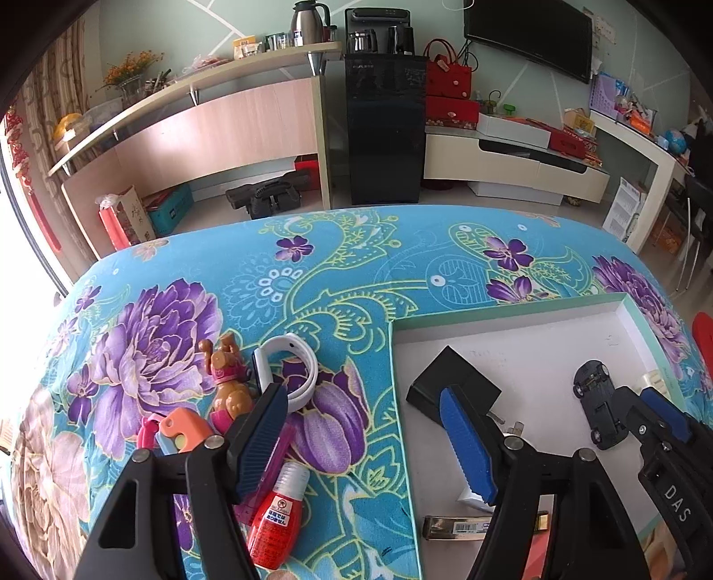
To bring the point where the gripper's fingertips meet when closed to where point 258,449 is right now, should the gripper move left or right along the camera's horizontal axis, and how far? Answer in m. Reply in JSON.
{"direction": "left", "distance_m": 0.032}

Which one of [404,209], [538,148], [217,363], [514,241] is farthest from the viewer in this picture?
[538,148]

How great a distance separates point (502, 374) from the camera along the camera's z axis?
194mm

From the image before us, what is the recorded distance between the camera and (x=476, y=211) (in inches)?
13.21

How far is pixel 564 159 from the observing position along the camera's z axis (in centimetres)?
102.6

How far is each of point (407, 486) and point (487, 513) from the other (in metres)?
0.059

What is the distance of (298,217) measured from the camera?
0.335m

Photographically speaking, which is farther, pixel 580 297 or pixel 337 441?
pixel 580 297

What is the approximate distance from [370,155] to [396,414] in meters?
1.130

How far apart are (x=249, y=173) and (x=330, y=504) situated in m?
1.606

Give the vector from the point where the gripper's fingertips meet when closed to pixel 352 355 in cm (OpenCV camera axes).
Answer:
(-0.7, -0.2, 8.5)

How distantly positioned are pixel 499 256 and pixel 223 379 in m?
0.297

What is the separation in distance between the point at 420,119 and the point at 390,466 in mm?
1191

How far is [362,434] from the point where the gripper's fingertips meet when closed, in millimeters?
65

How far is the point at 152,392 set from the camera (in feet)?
0.616

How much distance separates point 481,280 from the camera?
0.258 metres

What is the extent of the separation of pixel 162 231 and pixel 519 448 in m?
1.627

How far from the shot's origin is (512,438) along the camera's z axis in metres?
0.073

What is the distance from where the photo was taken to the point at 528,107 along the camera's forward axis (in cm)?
106.7

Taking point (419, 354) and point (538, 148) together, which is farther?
point (538, 148)

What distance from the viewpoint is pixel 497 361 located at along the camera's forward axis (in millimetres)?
202

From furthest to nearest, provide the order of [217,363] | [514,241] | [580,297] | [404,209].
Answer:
[404,209] > [514,241] > [580,297] > [217,363]

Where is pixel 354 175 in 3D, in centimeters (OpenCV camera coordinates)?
(-3.2, -61.6, 109.7)

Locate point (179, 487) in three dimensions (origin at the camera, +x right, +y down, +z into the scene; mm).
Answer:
(-53, 50, 55)

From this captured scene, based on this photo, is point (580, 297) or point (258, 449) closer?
point (258, 449)

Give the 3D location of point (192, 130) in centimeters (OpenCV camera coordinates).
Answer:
(-82.8, -90.0, 92.2)

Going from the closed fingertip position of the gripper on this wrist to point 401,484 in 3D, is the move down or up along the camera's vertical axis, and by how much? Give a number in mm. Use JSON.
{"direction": "down", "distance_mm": 74}
